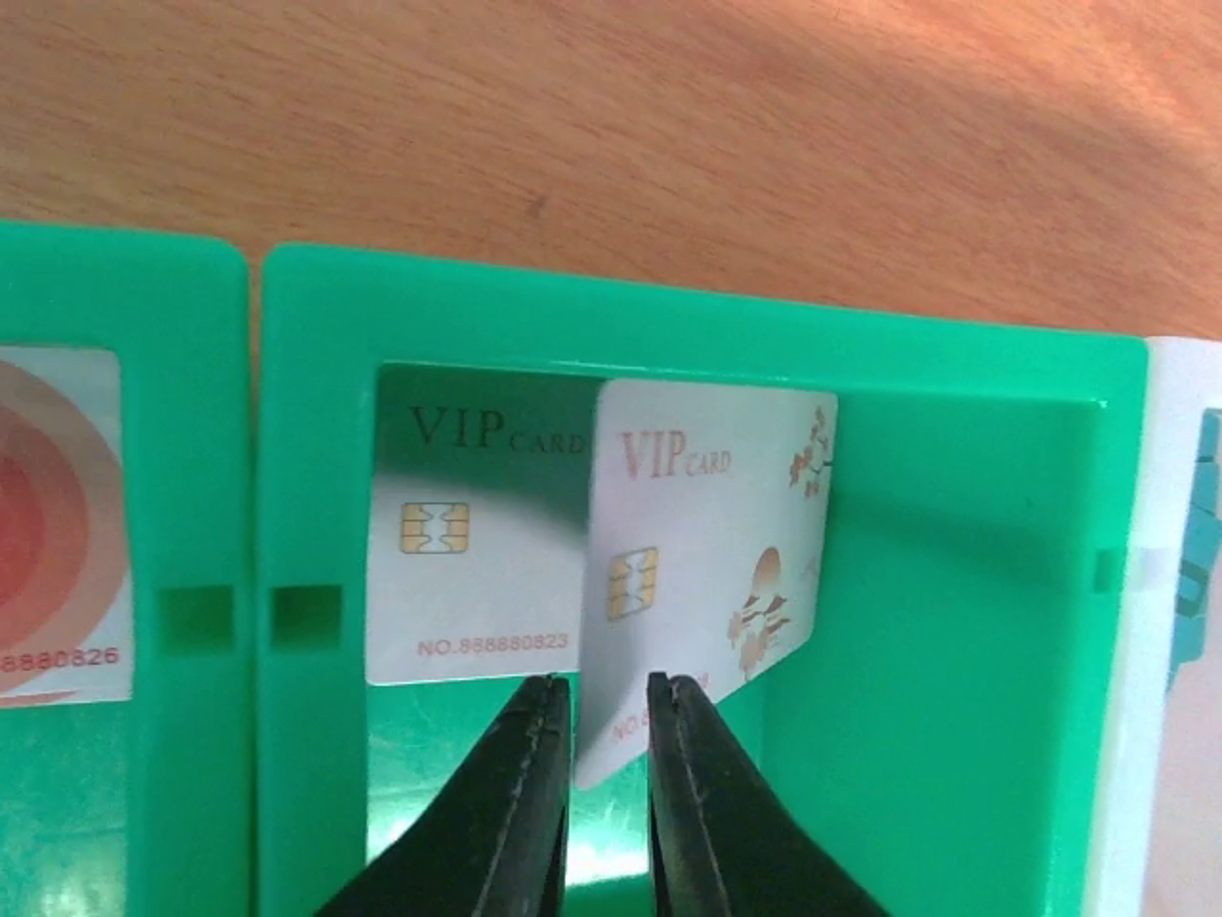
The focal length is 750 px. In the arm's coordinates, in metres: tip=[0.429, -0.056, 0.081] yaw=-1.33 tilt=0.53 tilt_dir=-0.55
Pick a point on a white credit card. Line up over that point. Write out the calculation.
White credit card: at (711, 472)
Going straight down, the gripper lands at: (521, 622)
Gap right in the picture ≈ 0.025 m
Gap up in the picture ≈ 0.029 m
Picture right, in the arm's axes = (cos(yaw), sin(yaw)) = (cos(-1.33), sin(-1.33)) = (0.238, -0.971)
Picture up, in the arm's axes = (-sin(yaw), cos(yaw)) = (0.971, 0.238)
Move = gap right · picture right + gap up · picture up = 0.025 · (0.238, -0.971) + 0.029 · (0.971, 0.238) = (0.034, -0.017) m
Goal = tip + move = (0.429, -0.056) + (0.034, -0.017) = (0.463, -0.073) m
Length of the move = √(0.034² + (-0.017)²) = 0.038 m
Already lined up (within 0.02 m)? 0.038 ≥ 0.02, so no
